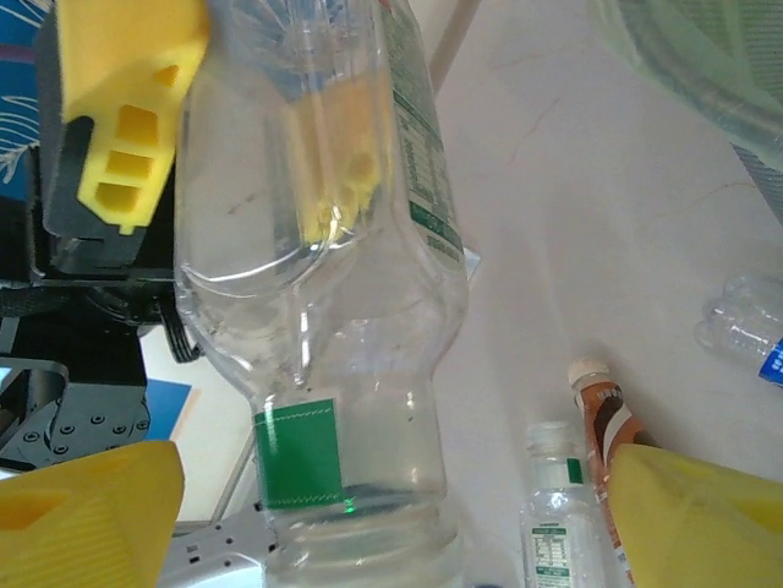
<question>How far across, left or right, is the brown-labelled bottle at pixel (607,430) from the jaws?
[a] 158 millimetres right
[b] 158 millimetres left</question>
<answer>[a] 158 millimetres right</answer>
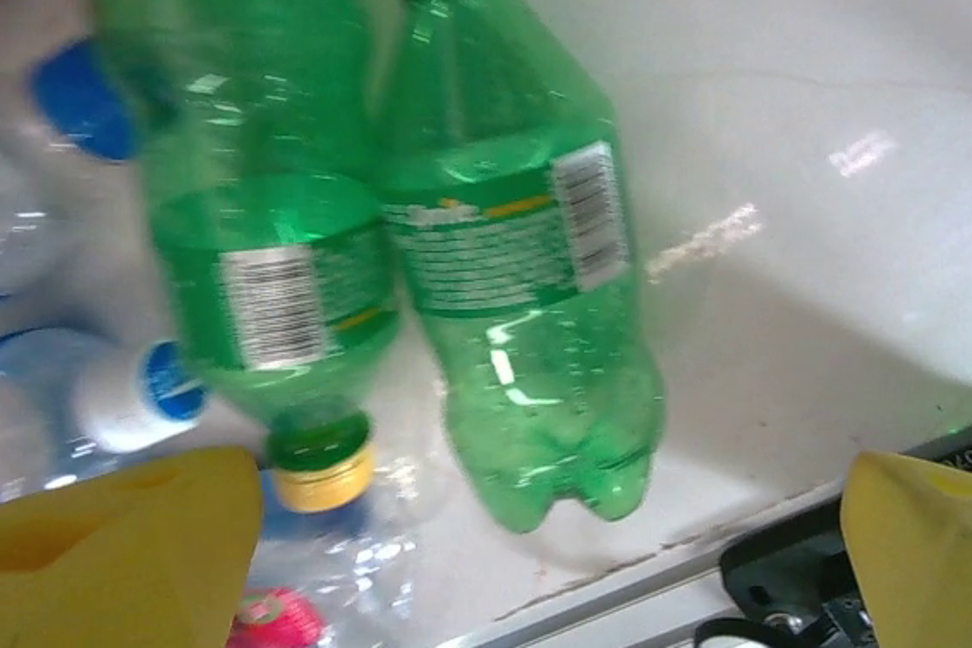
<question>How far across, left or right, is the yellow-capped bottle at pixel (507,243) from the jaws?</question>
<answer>10 millimetres left</answer>
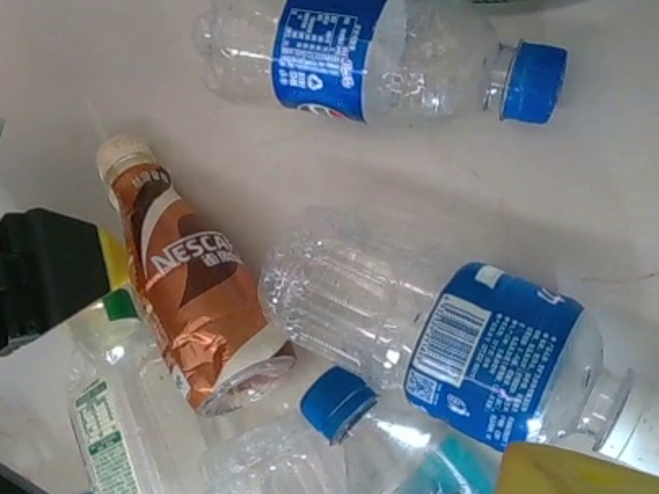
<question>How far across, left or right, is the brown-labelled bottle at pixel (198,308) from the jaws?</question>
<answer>20 millimetres left</answer>
